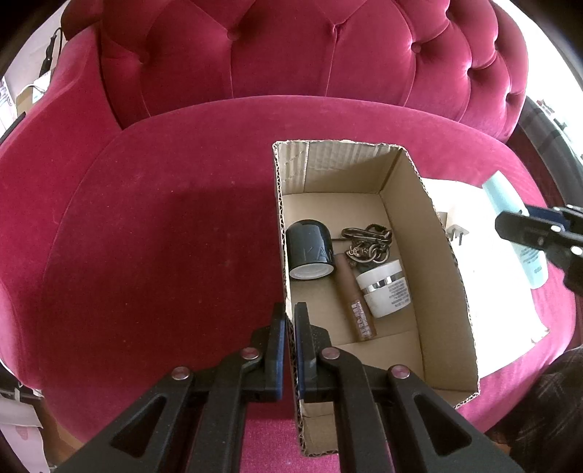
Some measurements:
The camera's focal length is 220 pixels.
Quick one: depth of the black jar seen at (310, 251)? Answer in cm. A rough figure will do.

16 cm

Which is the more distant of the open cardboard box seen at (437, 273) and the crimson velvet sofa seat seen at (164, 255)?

The crimson velvet sofa seat

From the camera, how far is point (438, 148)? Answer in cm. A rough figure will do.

29 cm

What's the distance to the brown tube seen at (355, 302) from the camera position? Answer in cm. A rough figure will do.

16 cm

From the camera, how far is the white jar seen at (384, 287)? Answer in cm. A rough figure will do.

15 cm

